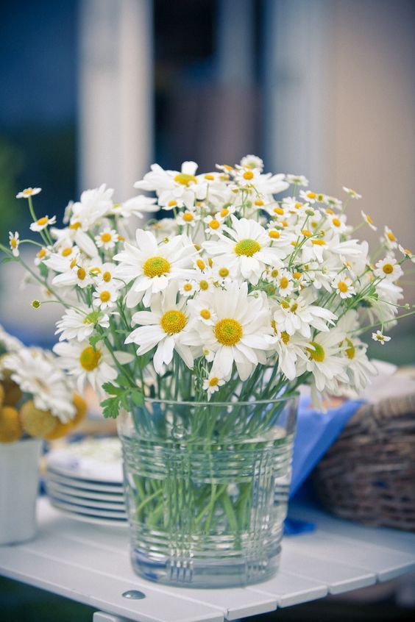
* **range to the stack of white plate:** 48.9 inches
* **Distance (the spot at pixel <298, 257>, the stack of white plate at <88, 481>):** 13.8 inches
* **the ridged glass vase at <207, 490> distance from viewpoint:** 41.9 inches
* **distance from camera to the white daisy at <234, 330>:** 38.8 inches
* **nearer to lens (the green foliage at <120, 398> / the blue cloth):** the green foliage
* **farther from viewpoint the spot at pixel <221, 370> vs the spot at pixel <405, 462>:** the spot at pixel <405, 462>
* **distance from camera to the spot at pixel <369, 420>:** 48.5 inches
